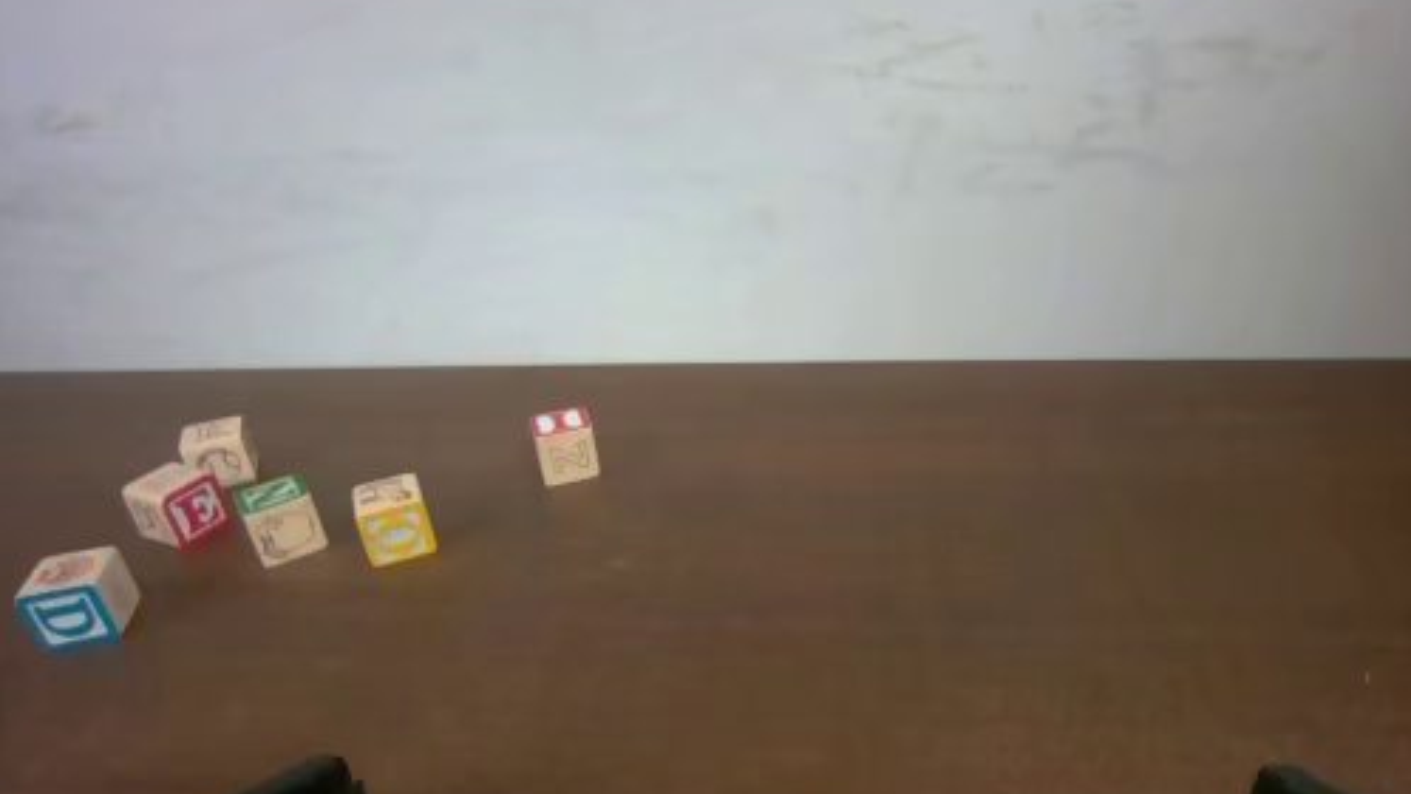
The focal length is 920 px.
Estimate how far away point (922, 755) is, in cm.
32.3
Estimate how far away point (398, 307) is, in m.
0.636
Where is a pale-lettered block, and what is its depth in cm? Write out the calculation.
Location: (77, 596)
Edges: (69, 553), (85, 642)
Apparent size = √((85 − 69)² + (642 − 553)²) = 90 px
Actual size ≈ 4.0 cm
Depth = focal length × actual size / apparent size = 920 × 4.0 / 90 = 40.9 cm
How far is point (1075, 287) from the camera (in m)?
0.596
